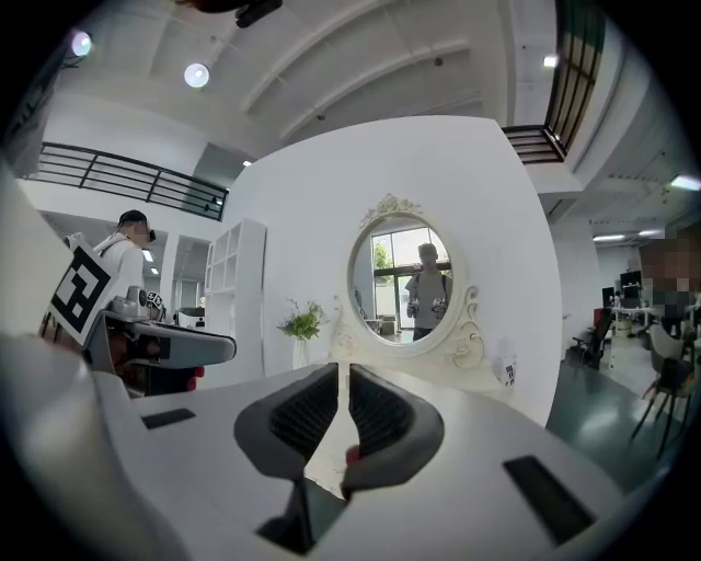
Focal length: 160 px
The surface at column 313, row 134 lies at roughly 361.5 cm from the camera.
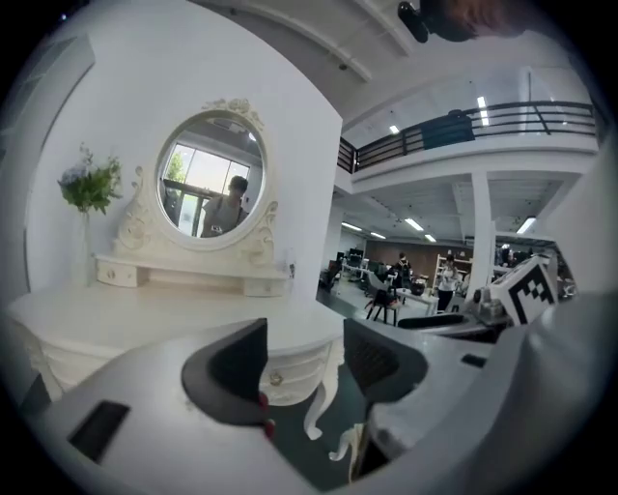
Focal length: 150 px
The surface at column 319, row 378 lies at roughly 37.9 cm from the camera.
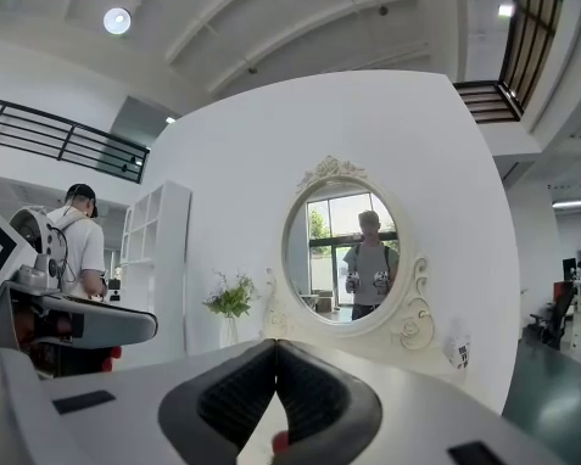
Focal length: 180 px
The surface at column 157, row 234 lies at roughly 116.7 cm from the camera.
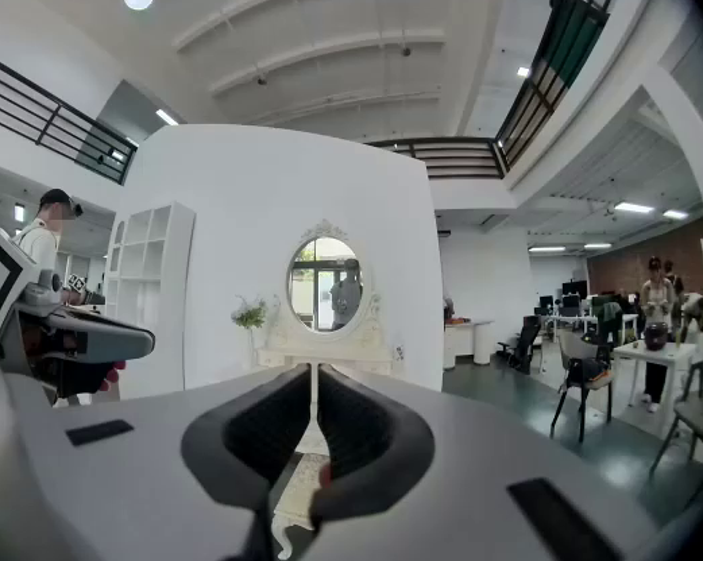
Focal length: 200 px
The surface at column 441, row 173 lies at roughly 276.4 cm from the camera.
